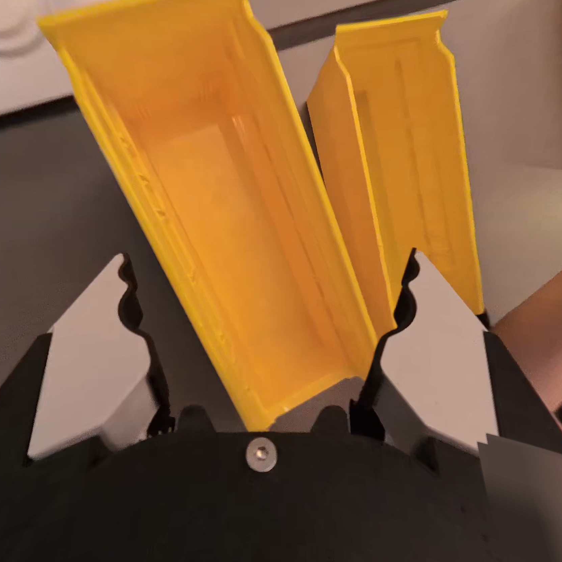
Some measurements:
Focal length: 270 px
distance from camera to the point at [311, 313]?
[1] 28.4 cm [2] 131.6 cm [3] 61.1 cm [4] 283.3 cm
[1]
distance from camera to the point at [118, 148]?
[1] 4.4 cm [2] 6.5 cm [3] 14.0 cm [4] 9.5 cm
[3]
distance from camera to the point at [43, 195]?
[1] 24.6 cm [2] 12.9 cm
[1]
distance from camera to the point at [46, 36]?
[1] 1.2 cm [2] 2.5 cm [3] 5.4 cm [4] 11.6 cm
[4]
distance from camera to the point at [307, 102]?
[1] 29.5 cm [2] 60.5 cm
[1]
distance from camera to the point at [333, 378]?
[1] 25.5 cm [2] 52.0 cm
[1]
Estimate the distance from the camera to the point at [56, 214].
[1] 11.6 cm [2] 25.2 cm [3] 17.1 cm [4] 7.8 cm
[2]
